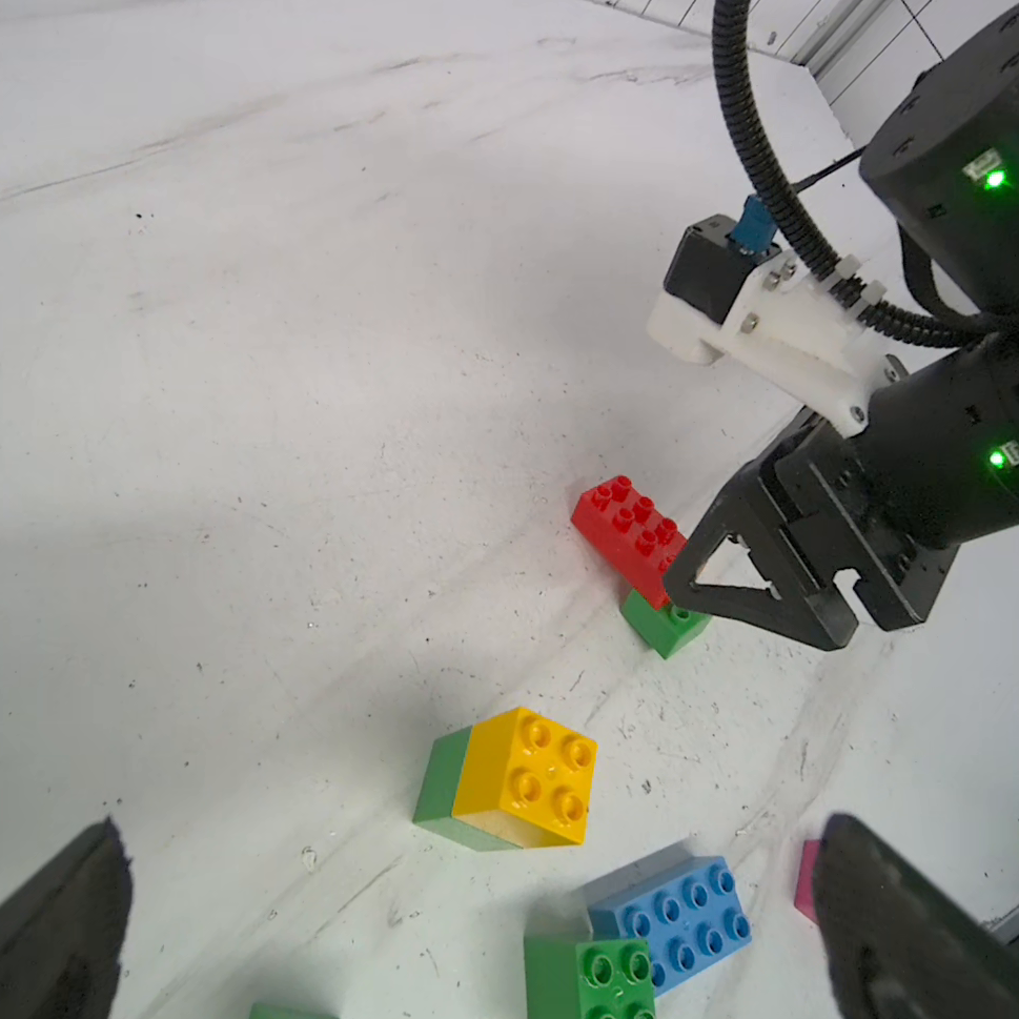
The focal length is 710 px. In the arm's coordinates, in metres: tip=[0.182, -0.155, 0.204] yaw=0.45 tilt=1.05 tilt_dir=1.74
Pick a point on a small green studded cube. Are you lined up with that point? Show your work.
Small green studded cube: at (592, 1015)
Spot straight below the gripper: (202, 866)
Gap right in the picture ≈ 0.127 m
Gap up in the picture ≈ -0.043 m
Picture right, in the arm's axes = (cos(yaw), sin(yaw)) = (cos(0.45), sin(0.45)) = (0.900, 0.435)
Picture up, in the arm's axes = (-sin(yaw), cos(yaw)) = (-0.435, 0.900)
Move = gap right × picture right + gap up × picture up = 0.127 × (0.900, 0.435) + (-0.043) × (-0.435, 0.900) = (0.133, 0.017) m
New position = tip + move = (0.182, -0.155) + (0.133, 0.017) = (0.315, -0.138) m
Length of the move = √(0.133² + 0.017²) = 0.134 m
Lined up (within 0.02 m)? 0.134 ≥ 0.02, so no
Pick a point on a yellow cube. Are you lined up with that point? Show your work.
Yellow cube: at (529, 766)
Spot straight below the gripper: (202, 866)
Gap right in the picture ≈ 0.086 m
Gap up in the picture ≈ 0.025 m
Picture right, in the arm's axes = (cos(yaw), sin(yaw)) = (cos(0.45), sin(0.45)) = (0.900, 0.435)
Picture up, in the arm's axes = (-sin(yaw), cos(yaw)) = (-0.435, 0.900)
Move = gap right × picture right + gap up × picture up = 0.086 × (0.900, 0.435) + 0.025 × (-0.435, 0.900) = (0.067, 0.060) m
New position = tip + move = (0.182, -0.155) + (0.067, 0.060) = (0.249, -0.095) m
Length of the move = √(0.067² + 0.060²) = 0.090 m
Lined up (within 0.02 m)? 0.090 ≥ 0.02, so no
